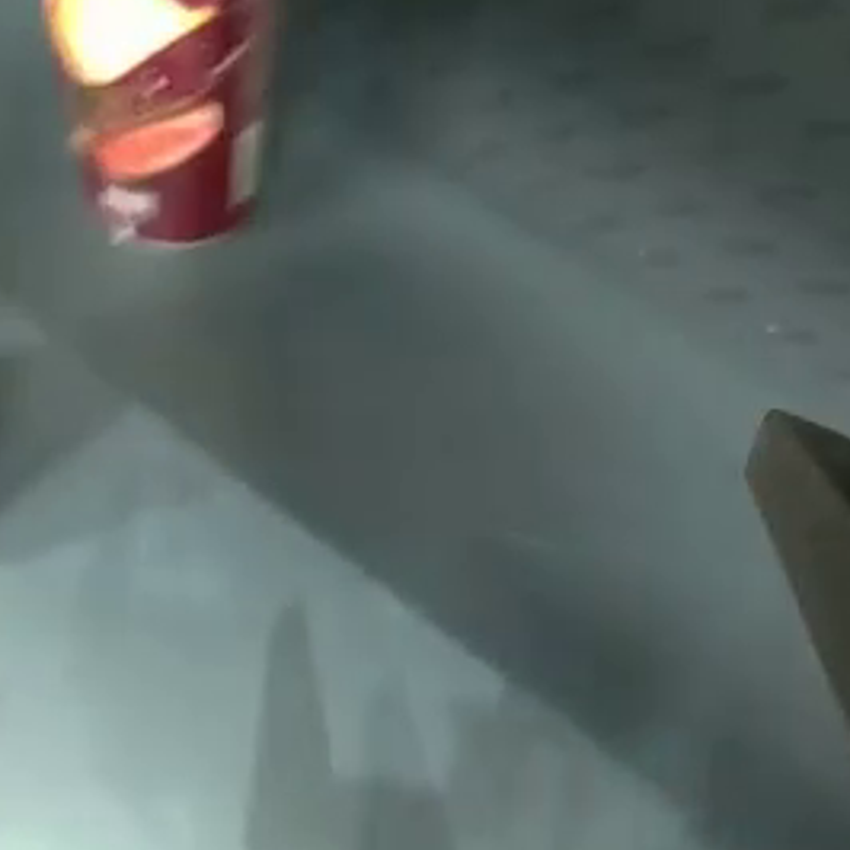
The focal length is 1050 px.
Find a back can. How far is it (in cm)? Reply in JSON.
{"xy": [154, 59], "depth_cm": 32.1}
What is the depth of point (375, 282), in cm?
39.6
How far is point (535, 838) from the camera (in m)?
0.297
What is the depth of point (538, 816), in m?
0.300
